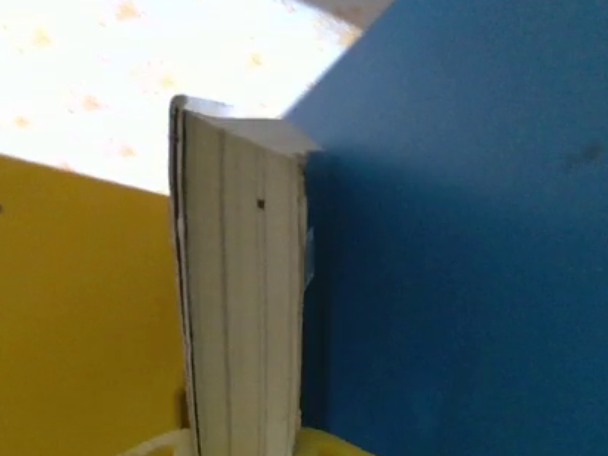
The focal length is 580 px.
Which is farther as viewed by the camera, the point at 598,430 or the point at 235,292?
the point at 598,430

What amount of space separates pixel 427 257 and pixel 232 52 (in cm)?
40.3

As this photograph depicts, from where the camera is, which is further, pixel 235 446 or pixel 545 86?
pixel 545 86

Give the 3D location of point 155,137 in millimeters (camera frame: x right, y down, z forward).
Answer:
(-170, -103, 650)

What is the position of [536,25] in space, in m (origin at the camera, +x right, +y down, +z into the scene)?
(0.065, -0.057, 0.170)

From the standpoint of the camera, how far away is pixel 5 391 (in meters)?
0.29

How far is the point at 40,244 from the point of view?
0.33 metres

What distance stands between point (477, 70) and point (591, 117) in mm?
48

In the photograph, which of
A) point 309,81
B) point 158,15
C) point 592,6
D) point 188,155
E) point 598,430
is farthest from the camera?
point 309,81

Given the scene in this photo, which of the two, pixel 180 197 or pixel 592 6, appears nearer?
pixel 180 197

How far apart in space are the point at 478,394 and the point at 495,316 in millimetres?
21

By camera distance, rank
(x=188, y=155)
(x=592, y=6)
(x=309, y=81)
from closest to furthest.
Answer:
(x=188, y=155) < (x=592, y=6) < (x=309, y=81)

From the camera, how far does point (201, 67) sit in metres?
0.55

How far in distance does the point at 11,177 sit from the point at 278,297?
319 millimetres

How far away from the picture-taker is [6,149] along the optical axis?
66.2cm

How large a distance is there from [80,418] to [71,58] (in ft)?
1.20

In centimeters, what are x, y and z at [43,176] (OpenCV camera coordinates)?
(-16.2, -3.2, 34.7)

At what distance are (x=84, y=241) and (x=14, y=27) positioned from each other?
274mm

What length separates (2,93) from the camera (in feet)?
1.89

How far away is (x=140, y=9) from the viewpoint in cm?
48.8

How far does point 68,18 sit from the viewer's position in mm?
493

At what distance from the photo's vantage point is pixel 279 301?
0.235ft

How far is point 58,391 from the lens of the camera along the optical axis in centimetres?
30.6
